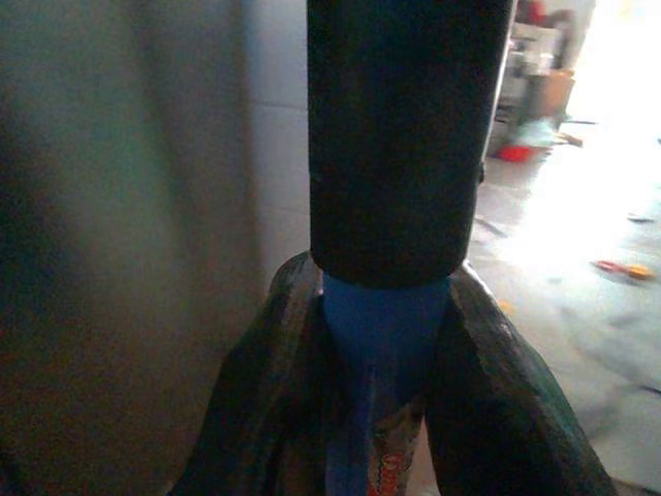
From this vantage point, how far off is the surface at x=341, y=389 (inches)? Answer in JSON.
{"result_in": 2.9}

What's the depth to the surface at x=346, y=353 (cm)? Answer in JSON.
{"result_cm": 7.1}

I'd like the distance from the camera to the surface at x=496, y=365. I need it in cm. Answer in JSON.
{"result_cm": 6.0}

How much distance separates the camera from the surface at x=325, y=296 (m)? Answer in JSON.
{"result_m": 0.069}

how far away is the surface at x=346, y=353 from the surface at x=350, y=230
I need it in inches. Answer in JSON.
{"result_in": 0.9}

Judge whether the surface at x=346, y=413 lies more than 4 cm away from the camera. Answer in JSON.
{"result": true}

